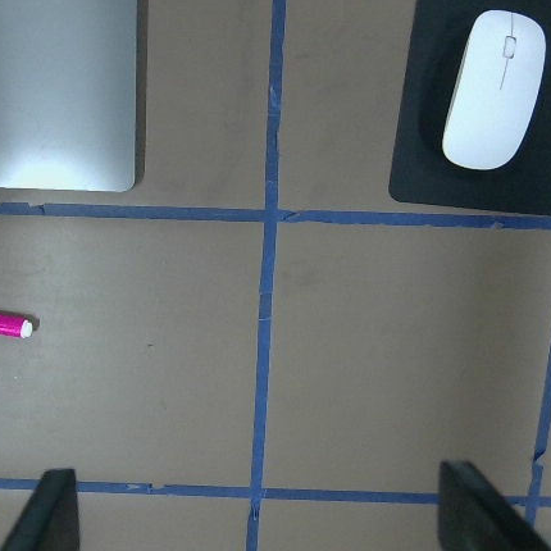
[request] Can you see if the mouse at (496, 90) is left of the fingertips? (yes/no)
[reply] No
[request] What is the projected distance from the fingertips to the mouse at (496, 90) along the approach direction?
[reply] 278 mm
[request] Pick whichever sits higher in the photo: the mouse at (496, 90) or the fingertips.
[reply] The mouse at (496, 90)
